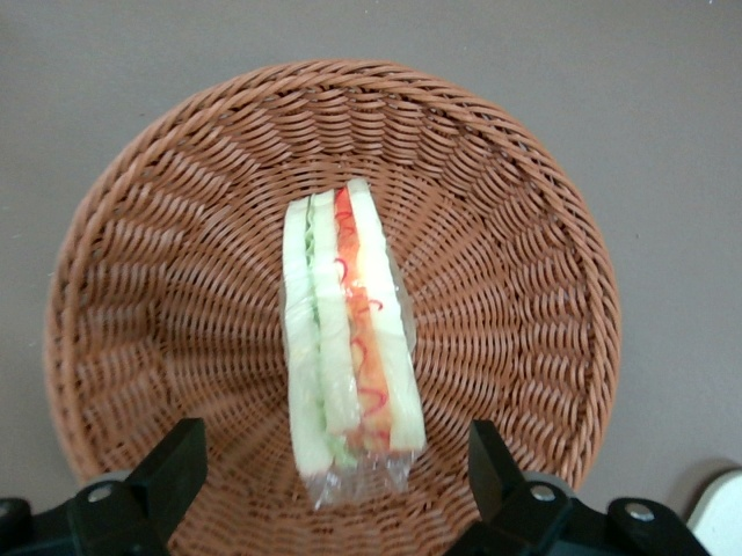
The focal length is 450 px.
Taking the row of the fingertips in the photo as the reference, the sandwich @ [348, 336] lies above it.
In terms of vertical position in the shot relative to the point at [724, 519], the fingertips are further up.
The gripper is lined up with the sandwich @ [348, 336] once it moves 0.2 centimeters right and 2.9 centimeters up.
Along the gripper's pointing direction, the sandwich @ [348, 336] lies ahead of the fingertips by 2.0 centimeters.
